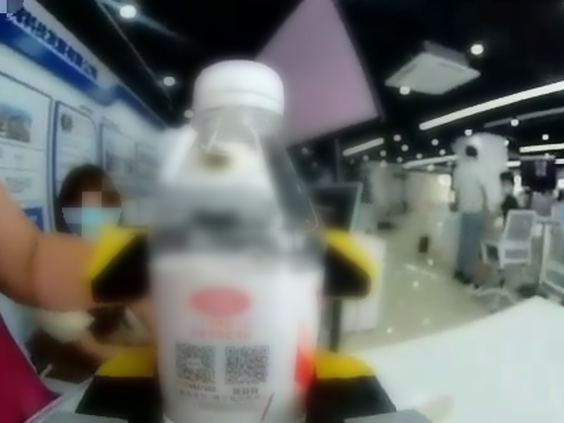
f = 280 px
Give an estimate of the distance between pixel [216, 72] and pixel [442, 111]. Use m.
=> 5.302 meters or so.
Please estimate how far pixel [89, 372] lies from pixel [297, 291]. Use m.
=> About 0.819 meters, straight-line.
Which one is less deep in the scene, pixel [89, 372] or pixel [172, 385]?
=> Pixel [172, 385] is in front.
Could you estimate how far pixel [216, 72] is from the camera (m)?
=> It's about 0.079 meters away.
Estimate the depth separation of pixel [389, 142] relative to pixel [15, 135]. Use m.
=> Depth difference is 4.077 meters.
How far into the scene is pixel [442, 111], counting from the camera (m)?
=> Roughly 4.167 meters from the viewpoint.
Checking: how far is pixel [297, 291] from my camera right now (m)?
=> I'd estimate 0.068 meters.
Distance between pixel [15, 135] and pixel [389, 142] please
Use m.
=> I'd say 5.487 meters.
